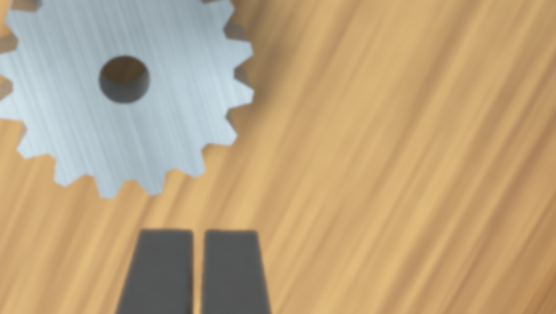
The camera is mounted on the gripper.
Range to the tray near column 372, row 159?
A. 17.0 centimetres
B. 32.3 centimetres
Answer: A
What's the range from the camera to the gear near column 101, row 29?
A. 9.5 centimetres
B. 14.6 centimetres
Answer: B
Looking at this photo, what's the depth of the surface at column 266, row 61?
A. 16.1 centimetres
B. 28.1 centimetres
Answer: A
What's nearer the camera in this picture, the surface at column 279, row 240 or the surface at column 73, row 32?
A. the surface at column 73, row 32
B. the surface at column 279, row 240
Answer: A
